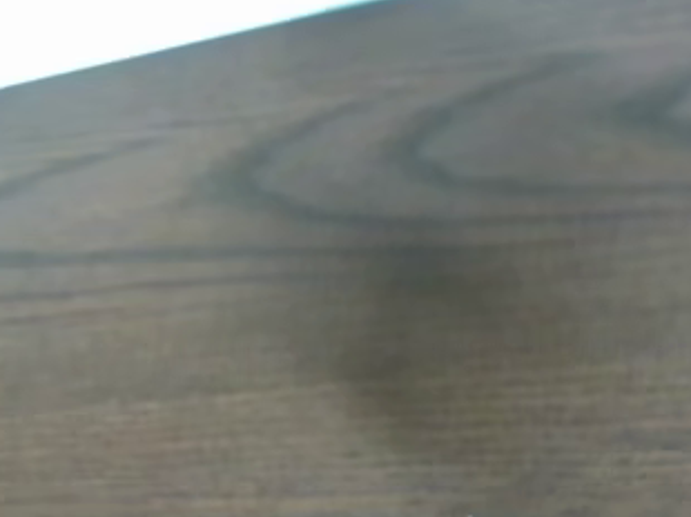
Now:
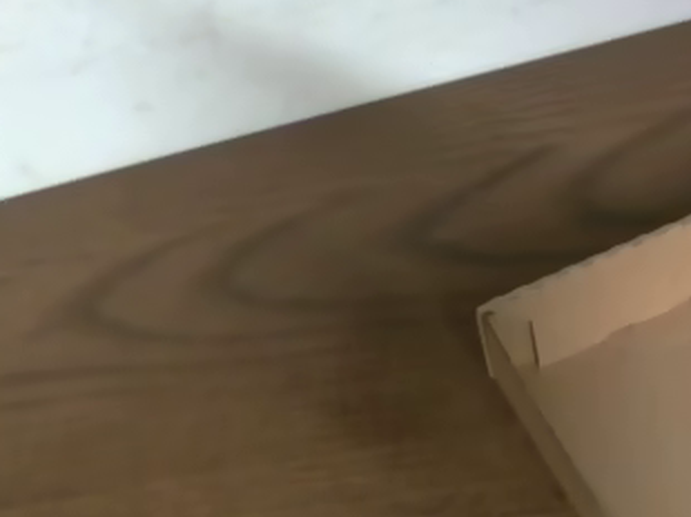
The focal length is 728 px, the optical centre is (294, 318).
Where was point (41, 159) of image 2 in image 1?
[193, 2]
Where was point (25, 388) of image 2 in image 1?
[169, 266]
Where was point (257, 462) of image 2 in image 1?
[450, 368]
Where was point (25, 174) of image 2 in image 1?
[172, 22]
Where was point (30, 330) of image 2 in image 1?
[174, 201]
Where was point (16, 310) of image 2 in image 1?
[159, 178]
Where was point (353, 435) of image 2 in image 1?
[572, 346]
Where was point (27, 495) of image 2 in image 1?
[172, 386]
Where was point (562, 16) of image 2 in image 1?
out of view
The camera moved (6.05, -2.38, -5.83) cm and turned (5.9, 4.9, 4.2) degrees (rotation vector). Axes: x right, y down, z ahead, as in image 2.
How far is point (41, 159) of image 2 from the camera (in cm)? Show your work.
Same point in image 1: (193, 2)
Lens distortion: small
Without the rotation = (193, 2) rotated by (-5.9, -4.9, -4.2) degrees = (114, 93)
Shift in x = 114 - 41 = 73 px
Pixels from centre = 114 - 294 = -180 px
Depth = (focal length * move right - pixels from centre * move ahead) / shift = (728 * 6.05 - (-180) * (-5.83)) / 73 = (4404.4 - 1049.4) / 73 = 3355 / 73 = 46.0 cm
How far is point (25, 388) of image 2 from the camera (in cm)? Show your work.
Same point in image 1: (169, 266)
Lens distortion: small
Without the rotation = (169, 266) rotated by (-5.9, -4.9, -4.2) degrees = (103, 353)
Shift in x = 103 - 25 = 78 px
Pixels from centre = 103 - 294 = -191 px
Depth = (focal length * move right - pixels from centre * move ahead) / shift = (728 * 6.05 - (-191) * (-5.83)) / 78 = (4404.4 - 1113.53) / 78 = 3290.87 / 78 = 42.2 cm
